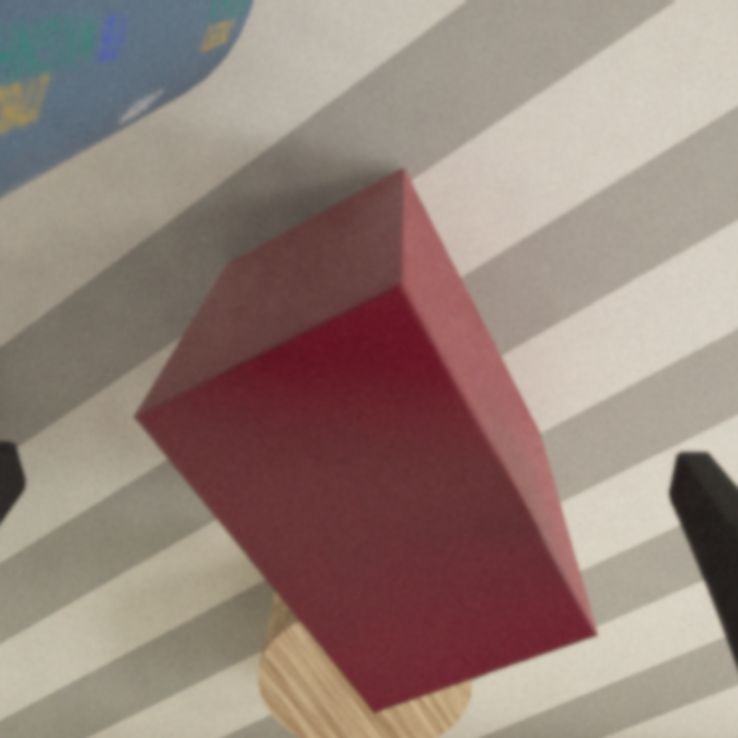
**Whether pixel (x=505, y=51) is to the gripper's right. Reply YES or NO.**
YES

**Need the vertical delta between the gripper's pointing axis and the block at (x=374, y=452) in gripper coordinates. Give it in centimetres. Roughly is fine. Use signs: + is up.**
+1

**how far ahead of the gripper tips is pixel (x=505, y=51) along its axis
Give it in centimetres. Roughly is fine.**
5

